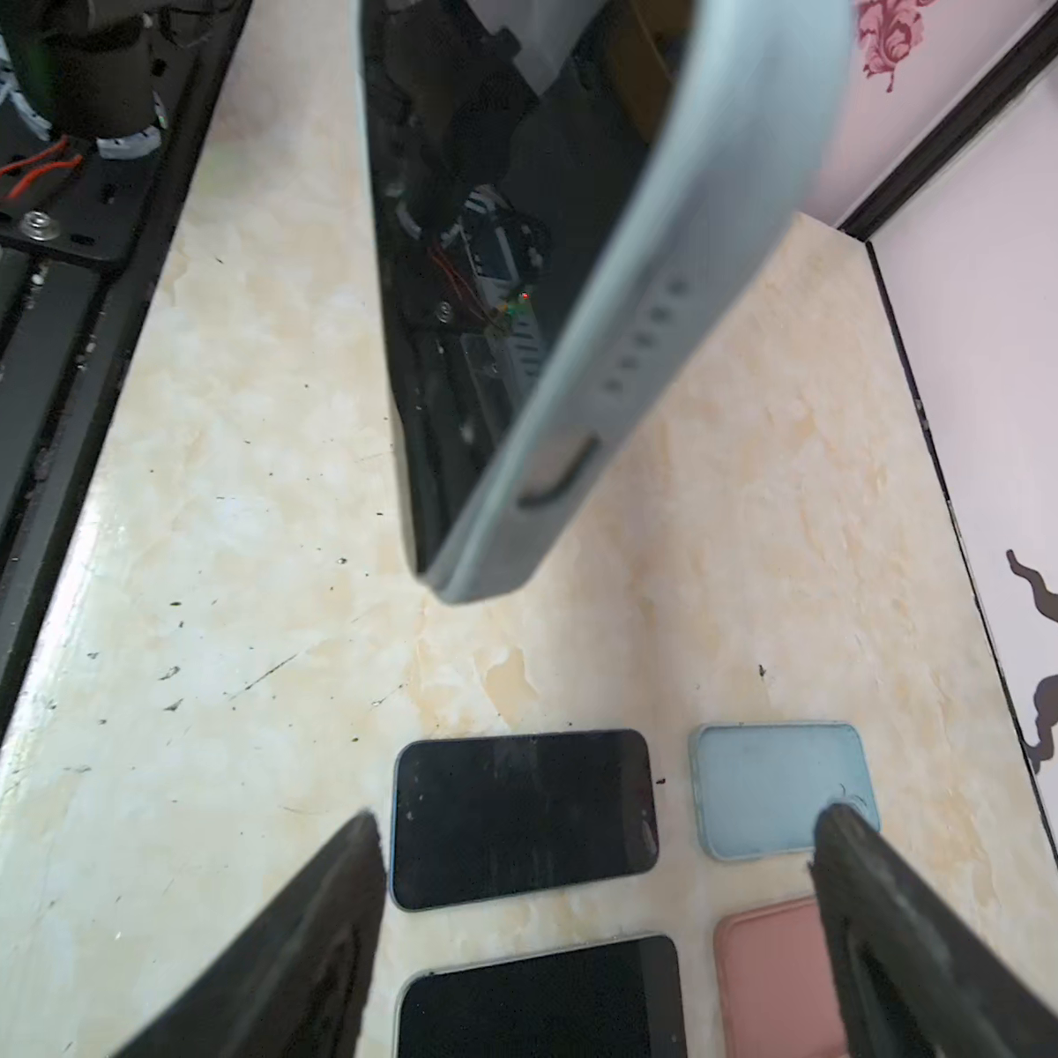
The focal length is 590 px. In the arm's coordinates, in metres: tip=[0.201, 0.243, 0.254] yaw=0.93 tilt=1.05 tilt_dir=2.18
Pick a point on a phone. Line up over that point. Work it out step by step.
Phone: pixel (519, 813)
Going straight down, the gripper lands at: (357, 853)
Error right in the image: about 0.076 m
Error up in the image: about 0.018 m
Image right, in the arm's axes = (cos(yaw), sin(yaw)) = (cos(0.93), sin(0.93)) = (0.598, 0.802)
Image up, in the arm's axes = (-sin(yaw), cos(yaw)) = (-0.802, 0.598)
Move = error right * image right + error up * image up = 0.076 * (0.598, 0.802) + 0.018 * (-0.802, 0.598) = (0.031, 0.072) m
Target = tip + move = (0.201, 0.243) + (0.031, 0.072) = (0.232, 0.315) m
Length of the move = sqrt(0.031^2 + 0.072^2) = 0.078 m
Lined up before moving (within 0.02 m)? 0.078 >= 0.02, so no
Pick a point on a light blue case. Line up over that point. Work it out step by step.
Light blue case: pixel (772, 773)
Going straight down, the gripper lands at: (357, 853)
Error right in the image: about 0.256 m
Error up in the image: about 0.048 m
Image right, in the arm's axes = (cos(yaw), sin(yaw)) = (cos(0.93), sin(0.93)) = (0.598, 0.802)
Image up, in the arm's axes = (-sin(yaw), cos(yaw)) = (-0.802, 0.598)
Move = error right * image right + error up * image up = 0.256 * (0.598, 0.802) + 0.048 * (-0.802, 0.598) = (0.115, 0.234) m
Target = tip + move = (0.201, 0.243) + (0.115, 0.234) = (0.316, 0.477) m
Length of the move = sqrt(0.115^2 + 0.234^2) = 0.261 m
Lined up before moving (within 0.02 m)? 0.261 >= 0.02, so no
